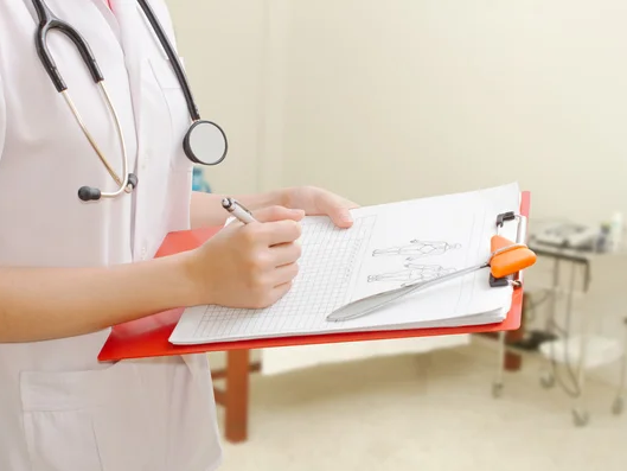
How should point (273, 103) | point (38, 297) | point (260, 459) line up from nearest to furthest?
point (38, 297) < point (260, 459) < point (273, 103)

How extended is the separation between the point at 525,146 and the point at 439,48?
53 centimetres

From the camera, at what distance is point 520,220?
80 centimetres

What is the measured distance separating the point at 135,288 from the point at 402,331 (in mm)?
230

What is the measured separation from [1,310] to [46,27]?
0.24 m

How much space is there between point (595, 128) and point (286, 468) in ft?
5.10

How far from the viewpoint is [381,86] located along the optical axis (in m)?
3.12

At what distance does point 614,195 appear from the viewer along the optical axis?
262cm

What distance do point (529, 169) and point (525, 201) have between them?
2.00m

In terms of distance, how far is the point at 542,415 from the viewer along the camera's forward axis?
2.52 metres

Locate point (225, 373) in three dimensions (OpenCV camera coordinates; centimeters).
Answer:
(-27, 43, 232)

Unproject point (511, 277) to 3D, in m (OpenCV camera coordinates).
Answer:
(0.18, 0.04, 0.67)

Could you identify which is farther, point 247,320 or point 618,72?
point 618,72

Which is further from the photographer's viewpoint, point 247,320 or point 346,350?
point 346,350

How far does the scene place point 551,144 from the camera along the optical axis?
2.71 m

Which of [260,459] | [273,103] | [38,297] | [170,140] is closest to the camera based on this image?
[38,297]

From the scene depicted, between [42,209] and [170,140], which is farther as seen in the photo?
[170,140]

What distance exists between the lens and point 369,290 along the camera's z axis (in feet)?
2.32

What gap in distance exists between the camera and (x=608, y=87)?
256cm

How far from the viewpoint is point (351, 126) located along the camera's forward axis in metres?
3.25

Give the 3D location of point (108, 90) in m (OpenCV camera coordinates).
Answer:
(-0.19, -0.14, 0.70)

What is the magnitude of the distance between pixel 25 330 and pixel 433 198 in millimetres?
483

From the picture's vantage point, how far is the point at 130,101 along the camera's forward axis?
743 millimetres
